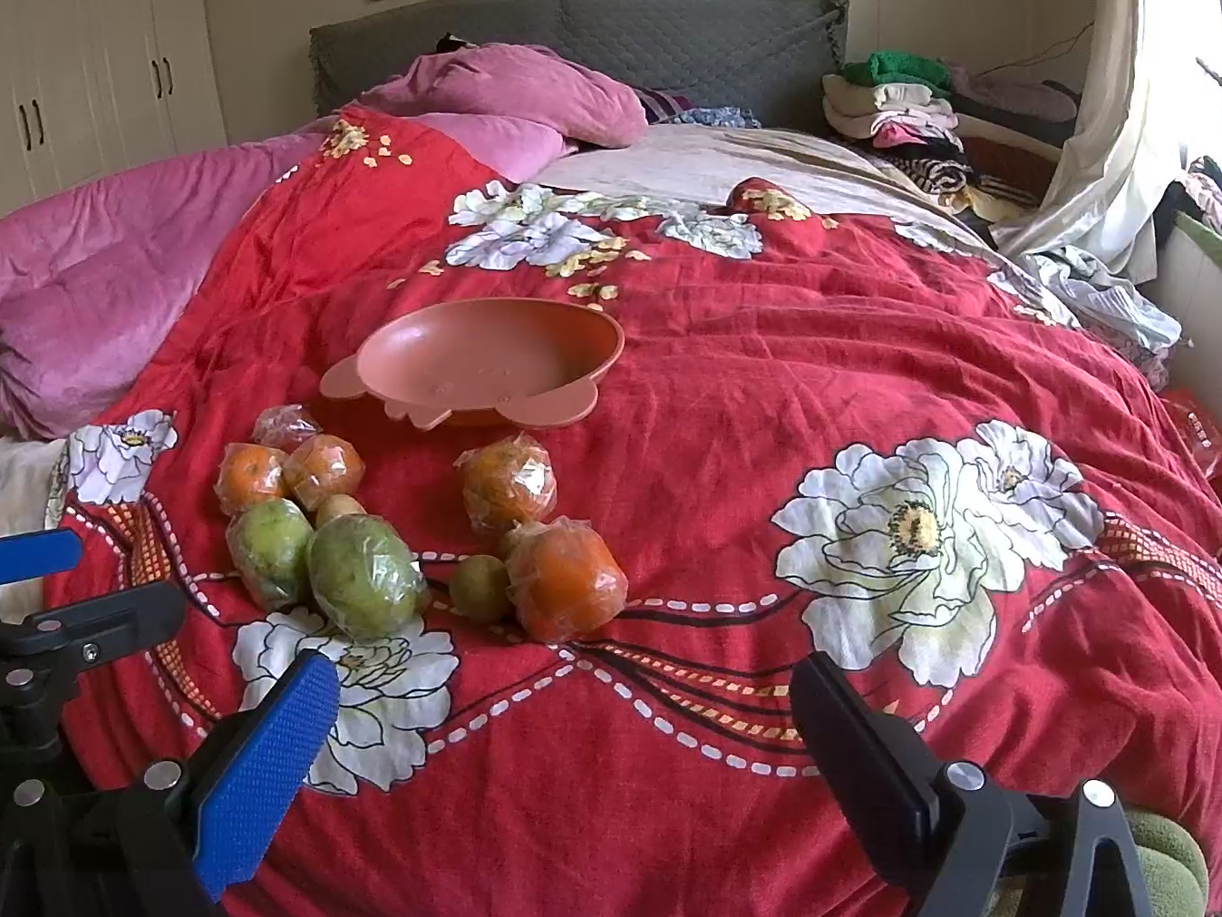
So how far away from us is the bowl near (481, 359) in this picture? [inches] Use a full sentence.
Along the camera's viewing axis, the bowl near (481, 359) is 13.2 in out.
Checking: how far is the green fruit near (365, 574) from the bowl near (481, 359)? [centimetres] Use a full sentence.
The segment joining the green fruit near (365, 574) and the bowl near (481, 359) has a length of 18.0 cm.
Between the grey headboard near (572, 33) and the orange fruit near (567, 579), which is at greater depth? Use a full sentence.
Of the grey headboard near (572, 33) and the orange fruit near (567, 579), the one with the larger depth is the grey headboard.
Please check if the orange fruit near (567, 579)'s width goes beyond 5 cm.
no
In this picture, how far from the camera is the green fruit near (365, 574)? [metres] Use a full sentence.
From the viewpoint of this photo, the green fruit near (365, 574) is 0.200 m away.
